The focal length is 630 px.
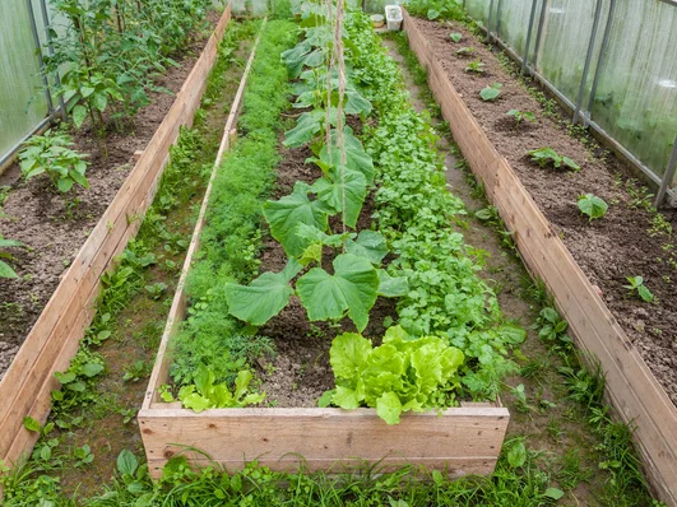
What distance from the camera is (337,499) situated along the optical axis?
110 inches

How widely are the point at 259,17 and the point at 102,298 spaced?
8186 mm

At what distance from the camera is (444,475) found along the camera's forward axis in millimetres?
2928

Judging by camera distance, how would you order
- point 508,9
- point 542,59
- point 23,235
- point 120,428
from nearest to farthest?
point 120,428 → point 23,235 → point 542,59 → point 508,9

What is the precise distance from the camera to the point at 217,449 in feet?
9.26

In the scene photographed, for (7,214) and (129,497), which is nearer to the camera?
(129,497)

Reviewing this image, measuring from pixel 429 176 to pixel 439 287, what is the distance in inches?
46.9

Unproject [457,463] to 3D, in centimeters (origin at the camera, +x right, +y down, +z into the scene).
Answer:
(55, 97, 291)

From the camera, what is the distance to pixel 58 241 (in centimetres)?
404

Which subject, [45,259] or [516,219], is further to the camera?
[516,219]

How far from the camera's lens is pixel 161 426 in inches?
108

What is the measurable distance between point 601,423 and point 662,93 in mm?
2780

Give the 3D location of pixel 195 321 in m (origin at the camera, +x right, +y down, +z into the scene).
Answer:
(-0.73, 0.35, 3.23)

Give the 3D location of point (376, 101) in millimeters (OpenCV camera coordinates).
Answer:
(354, -1410, 5850)

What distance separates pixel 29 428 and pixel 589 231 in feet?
11.7

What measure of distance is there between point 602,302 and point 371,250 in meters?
1.31

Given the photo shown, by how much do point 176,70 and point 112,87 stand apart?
222 cm

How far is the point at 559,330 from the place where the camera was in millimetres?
3853

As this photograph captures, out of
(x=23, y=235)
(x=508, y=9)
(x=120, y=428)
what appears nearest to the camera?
(x=120, y=428)

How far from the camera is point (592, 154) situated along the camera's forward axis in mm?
5437

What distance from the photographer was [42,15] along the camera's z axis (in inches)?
223

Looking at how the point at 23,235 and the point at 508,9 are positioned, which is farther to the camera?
the point at 508,9

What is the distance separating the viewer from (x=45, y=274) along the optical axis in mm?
3735
